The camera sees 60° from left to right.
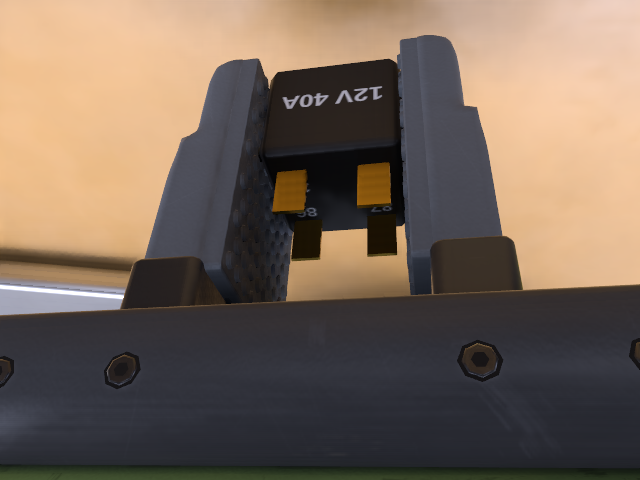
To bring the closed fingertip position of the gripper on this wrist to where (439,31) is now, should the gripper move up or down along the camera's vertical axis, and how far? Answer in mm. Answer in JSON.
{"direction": "up", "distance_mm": 27}

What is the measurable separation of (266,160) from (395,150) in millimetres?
25

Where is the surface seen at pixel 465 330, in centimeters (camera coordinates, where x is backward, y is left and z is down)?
(-6.4, -1.7, 1.0)

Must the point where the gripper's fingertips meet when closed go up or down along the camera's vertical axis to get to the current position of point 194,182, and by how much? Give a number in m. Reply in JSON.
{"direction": "down", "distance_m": 0.018}

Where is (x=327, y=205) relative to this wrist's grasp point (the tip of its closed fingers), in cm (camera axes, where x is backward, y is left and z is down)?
(1.0, 0.3, 2.1)

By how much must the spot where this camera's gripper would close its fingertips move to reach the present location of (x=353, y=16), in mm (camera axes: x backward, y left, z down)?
(-17, -4, -30)

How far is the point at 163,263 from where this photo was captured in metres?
0.09

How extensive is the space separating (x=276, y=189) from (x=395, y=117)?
27 mm

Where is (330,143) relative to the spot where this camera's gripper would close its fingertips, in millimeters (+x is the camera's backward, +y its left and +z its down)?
(23, 3, 10)

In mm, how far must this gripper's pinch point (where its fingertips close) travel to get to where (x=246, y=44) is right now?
45

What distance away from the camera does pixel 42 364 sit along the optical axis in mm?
72

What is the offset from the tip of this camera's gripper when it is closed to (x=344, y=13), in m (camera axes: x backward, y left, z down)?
(-0.017, -0.001, -0.031)

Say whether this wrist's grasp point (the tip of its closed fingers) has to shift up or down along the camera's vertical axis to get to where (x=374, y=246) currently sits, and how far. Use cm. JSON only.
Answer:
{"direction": "down", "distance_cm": 2.9}

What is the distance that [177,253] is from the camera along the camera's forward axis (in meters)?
0.09

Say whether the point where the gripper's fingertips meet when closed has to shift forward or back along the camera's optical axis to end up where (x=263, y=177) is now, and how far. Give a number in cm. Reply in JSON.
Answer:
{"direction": "back", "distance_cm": 1.8}

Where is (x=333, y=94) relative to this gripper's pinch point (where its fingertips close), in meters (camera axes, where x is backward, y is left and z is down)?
(0.016, 0.002, -0.001)

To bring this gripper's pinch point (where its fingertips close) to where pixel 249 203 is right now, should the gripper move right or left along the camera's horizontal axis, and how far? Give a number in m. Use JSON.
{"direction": "left", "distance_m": 0.018}

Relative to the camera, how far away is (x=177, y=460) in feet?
0.21

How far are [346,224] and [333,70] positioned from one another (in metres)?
0.03

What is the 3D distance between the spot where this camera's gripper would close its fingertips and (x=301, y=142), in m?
0.03
